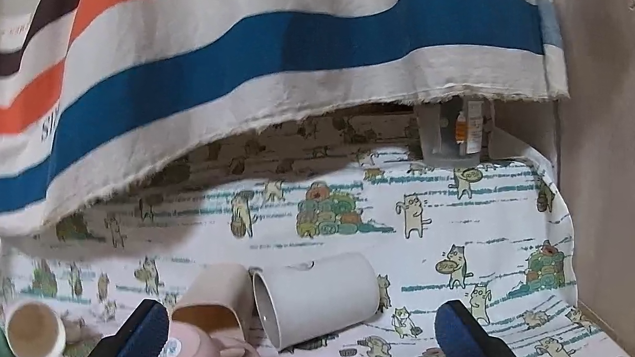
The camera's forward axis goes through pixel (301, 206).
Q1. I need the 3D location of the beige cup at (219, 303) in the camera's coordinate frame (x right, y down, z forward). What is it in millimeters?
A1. (-76, 86, 278)

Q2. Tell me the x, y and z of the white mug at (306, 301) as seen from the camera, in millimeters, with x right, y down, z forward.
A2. (4, 84, 284)

